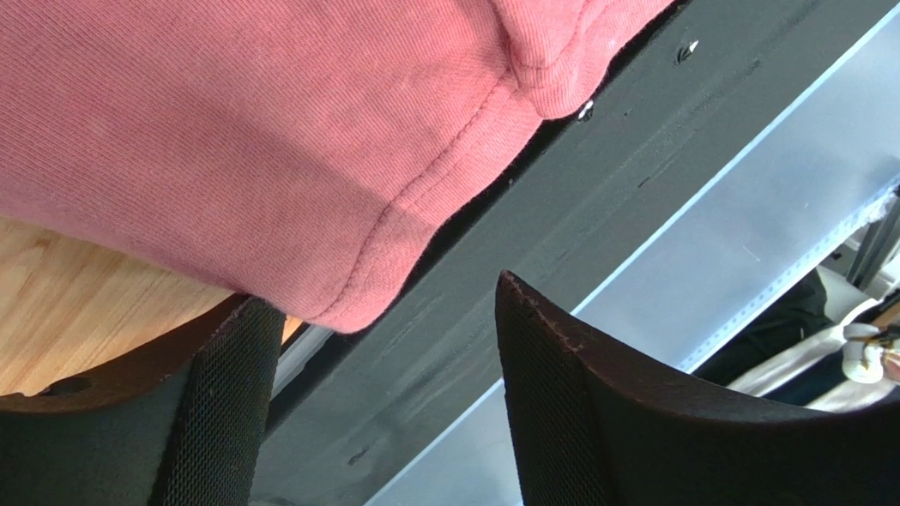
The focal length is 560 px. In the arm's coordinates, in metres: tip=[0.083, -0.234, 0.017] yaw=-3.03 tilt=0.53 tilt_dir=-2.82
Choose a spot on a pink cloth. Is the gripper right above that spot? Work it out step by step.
Pink cloth: pixel (223, 81)
Spot straight below the gripper: (382, 275)
Offset right in the picture ≈ -0.027 m
Offset up in the picture ≈ 0.061 m
Picture right, in the arm's axes = (cos(yaw), sin(yaw)) = (cos(-3.03), sin(-3.03)) = (-0.994, -0.111)
Picture up, in the arm's axes = (-sin(yaw), cos(yaw)) = (0.111, -0.994)
Move = offset right × picture right + offset up × picture up = -0.027 × (-0.994, -0.111) + 0.061 × (0.111, -0.994) = (0.034, -0.058) m
Goal = tip + move = (0.083, -0.234) + (0.034, -0.058) = (0.117, -0.292) m
Distance to move = √(0.034² + (-0.058)²) = 0.067 m
Lined up (within 0.02 m)? 0.067 ≥ 0.02, so no
